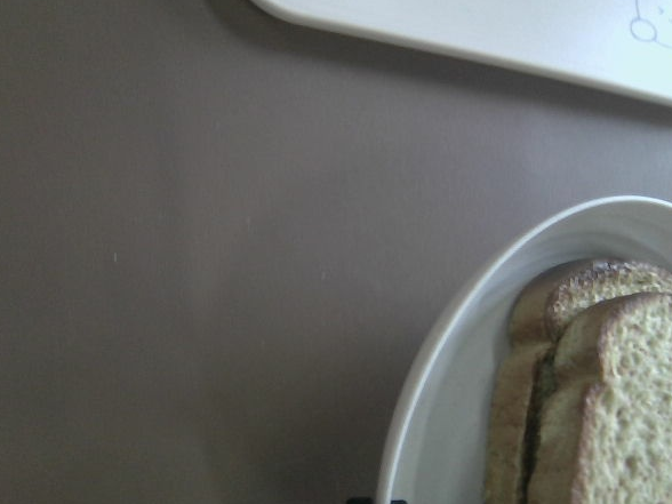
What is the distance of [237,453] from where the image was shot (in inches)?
7.63

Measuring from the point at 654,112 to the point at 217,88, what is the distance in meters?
0.227

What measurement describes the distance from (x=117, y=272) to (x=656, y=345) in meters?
0.176

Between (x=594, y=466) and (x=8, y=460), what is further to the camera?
(x=8, y=460)

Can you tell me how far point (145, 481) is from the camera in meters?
0.183

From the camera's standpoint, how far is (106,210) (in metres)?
0.184

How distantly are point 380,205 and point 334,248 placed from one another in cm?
2.7

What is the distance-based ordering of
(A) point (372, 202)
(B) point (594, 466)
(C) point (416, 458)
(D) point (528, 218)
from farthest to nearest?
(D) point (528, 218) → (A) point (372, 202) → (C) point (416, 458) → (B) point (594, 466)

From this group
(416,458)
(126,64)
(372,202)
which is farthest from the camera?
(372,202)

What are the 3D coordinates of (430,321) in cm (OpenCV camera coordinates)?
(4.0, 2.9, 22.4)

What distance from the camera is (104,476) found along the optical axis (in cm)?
17.9

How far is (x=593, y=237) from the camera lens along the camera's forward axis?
0.636ft

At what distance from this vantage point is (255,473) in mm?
196

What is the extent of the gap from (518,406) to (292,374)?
0.082 metres

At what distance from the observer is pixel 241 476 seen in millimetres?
194

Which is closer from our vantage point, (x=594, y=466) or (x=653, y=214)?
(x=594, y=466)

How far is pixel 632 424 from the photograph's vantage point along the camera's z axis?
15.2cm

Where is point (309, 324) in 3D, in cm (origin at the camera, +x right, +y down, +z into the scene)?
(-1.0, 2.8, 20.6)

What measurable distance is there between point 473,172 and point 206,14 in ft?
0.421

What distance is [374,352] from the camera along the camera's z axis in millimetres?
215

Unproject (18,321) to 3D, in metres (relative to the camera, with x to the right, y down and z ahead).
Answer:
(-0.103, 0.023, 0.173)

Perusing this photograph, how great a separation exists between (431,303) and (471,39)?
0.396 feet

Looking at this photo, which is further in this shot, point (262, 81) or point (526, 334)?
point (262, 81)
